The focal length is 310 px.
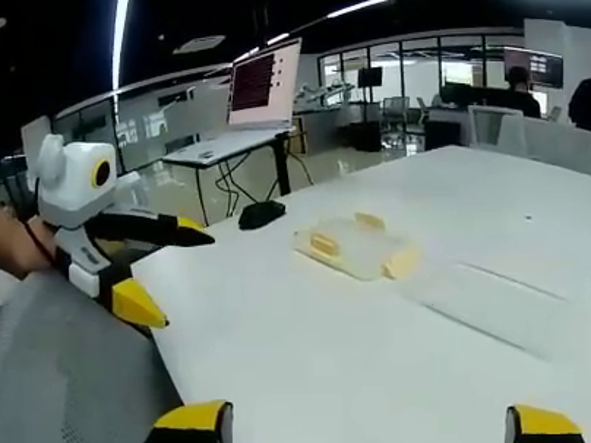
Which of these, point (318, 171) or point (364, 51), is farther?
point (364, 51)

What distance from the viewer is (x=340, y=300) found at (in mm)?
343

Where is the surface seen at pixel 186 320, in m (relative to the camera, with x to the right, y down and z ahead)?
(-0.142, 0.119, 0.360)

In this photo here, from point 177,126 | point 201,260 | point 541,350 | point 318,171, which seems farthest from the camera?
point 177,126

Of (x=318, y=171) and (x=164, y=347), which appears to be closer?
(x=164, y=347)

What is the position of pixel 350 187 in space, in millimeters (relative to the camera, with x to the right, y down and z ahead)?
(129, -81, 726)

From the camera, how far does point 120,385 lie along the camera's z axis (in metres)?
0.26

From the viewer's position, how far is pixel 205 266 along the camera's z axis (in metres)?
0.48

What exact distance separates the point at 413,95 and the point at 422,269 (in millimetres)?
5631

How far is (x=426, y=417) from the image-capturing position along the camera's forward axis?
7.22 inches

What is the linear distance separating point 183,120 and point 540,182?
17.780ft

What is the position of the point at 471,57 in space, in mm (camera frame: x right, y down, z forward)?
(2872, -3048, 4253)

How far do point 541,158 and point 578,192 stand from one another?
0.46 metres

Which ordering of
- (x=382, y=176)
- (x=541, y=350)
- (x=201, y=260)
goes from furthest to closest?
(x=382, y=176) → (x=201, y=260) → (x=541, y=350)

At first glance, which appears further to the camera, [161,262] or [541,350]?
[161,262]

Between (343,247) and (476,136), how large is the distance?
193.4 centimetres

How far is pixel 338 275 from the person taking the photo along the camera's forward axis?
0.39m

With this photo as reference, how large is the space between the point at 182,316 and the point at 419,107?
5522 millimetres

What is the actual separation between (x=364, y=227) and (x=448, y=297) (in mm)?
213

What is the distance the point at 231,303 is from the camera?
14.90 inches

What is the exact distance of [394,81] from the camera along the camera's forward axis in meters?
5.16

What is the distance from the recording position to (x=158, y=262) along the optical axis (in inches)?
21.13

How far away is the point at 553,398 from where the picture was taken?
5.99 inches
